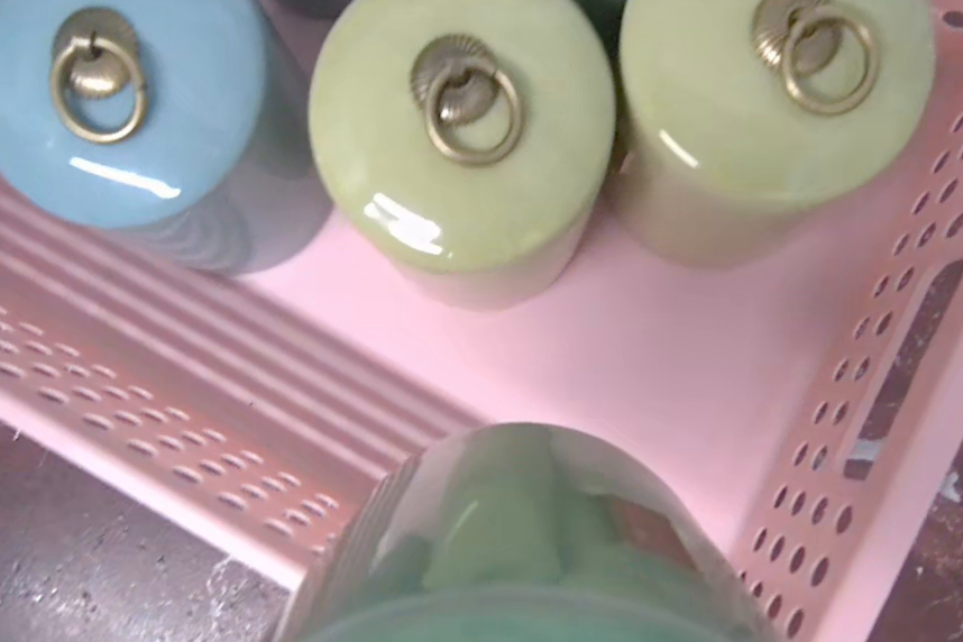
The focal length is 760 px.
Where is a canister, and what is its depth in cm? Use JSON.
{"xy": [139, 90], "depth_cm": 18.8}
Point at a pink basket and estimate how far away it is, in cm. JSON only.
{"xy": [790, 384], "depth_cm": 27.5}
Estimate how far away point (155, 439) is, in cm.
22.8
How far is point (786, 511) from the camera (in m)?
0.246
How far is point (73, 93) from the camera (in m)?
0.191
